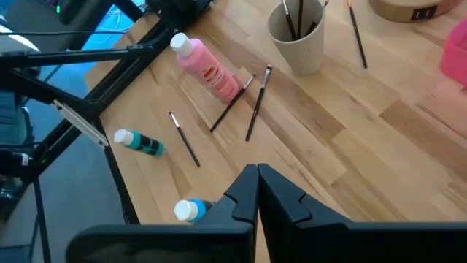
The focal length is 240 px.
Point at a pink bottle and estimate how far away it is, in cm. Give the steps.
Position in the image: (198, 62)
Edges: (195, 75), (214, 57)
Apparent size = √((214 − 195)² + (75 − 57)²) = 26 px
Real size ≈ 4.2 cm
Distance = focal length × real size / apparent size = 240 × 4.2 / 26 = 38.8 cm
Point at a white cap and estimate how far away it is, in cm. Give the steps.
Position in the image: (180, 43)
Edges: (173, 36), (190, 53)
Apparent size = √((190 − 173)² + (53 − 36)²) = 24 px
Real size ≈ 3.4 cm
Distance = focal length × real size / apparent size = 240 × 3.4 / 24 = 34.0 cm
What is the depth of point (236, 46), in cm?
50.6
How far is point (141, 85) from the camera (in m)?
0.59
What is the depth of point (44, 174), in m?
2.04
